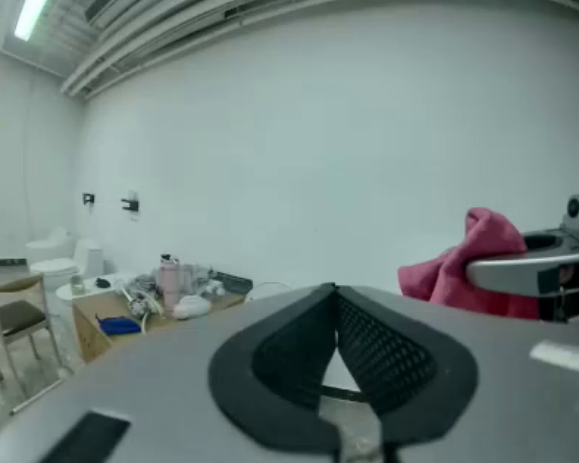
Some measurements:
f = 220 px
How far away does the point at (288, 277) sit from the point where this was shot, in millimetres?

Roughly 1323 millimetres from the viewpoint.

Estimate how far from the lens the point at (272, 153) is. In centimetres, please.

I'd say 129.5 centimetres.

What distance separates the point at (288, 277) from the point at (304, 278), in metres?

Roughly 0.100 metres in a straight line.

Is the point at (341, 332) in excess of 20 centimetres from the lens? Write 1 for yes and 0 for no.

0

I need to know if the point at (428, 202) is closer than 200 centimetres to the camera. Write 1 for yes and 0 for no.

1

